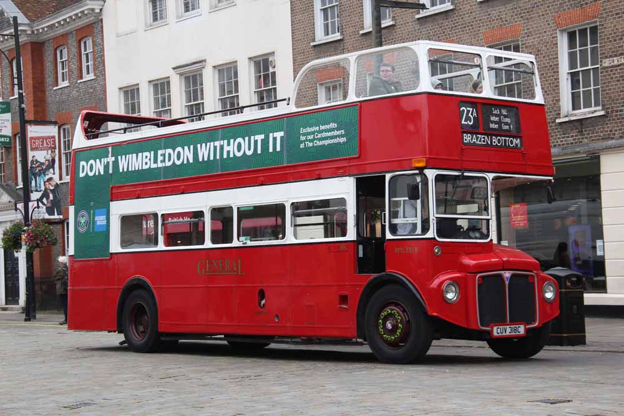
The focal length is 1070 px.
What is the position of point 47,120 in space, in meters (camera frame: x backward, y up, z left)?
(-42.09, 3.47, 10.42)

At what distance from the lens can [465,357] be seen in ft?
49.5

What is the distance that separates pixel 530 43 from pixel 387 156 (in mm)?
10801

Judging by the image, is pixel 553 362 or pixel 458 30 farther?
pixel 458 30

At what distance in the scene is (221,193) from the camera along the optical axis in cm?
1636

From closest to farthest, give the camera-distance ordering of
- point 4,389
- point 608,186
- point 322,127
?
point 4,389, point 322,127, point 608,186

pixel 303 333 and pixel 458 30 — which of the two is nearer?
pixel 303 333

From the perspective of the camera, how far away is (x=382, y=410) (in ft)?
30.2

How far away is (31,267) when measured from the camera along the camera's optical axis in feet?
113

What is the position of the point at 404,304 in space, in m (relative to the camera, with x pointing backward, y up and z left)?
(-13.38, -1.21, -1.15)

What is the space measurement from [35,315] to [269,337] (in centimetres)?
2002

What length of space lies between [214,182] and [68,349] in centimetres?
496

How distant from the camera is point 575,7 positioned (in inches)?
882

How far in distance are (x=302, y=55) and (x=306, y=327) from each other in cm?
1593

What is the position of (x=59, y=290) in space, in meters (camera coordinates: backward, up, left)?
(-30.31, -2.36, 7.17)

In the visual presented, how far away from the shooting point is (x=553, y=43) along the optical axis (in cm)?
2288

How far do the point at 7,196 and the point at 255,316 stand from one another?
97.9 ft

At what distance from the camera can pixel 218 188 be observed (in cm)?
1642

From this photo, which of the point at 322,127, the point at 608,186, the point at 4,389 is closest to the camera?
the point at 4,389

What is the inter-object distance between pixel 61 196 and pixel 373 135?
2929cm

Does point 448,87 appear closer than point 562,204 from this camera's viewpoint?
Yes

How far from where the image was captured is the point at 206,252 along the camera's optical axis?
16594 mm

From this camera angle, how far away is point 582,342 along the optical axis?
15.9 m
